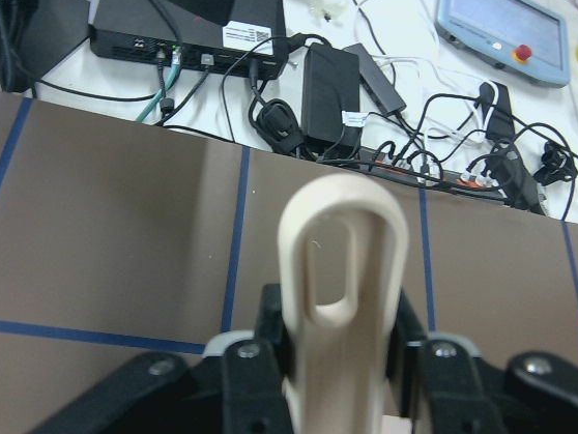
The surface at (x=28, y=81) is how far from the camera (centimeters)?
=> 62.1 cm
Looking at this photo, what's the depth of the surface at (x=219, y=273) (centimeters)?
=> 51.8 cm
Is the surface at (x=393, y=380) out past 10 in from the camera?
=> no
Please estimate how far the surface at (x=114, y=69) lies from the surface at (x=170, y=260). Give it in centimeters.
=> 32.0 cm
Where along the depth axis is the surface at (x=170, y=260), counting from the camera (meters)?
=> 0.508 m
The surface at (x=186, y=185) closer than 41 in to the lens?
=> yes
